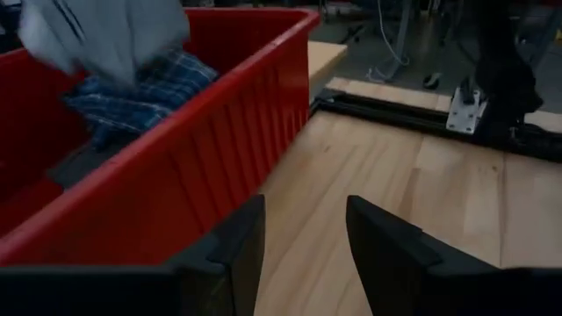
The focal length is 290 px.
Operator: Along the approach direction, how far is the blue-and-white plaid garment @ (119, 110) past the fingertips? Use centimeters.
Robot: 30.6 cm.
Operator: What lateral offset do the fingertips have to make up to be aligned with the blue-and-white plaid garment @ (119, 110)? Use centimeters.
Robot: 24.5 cm left.
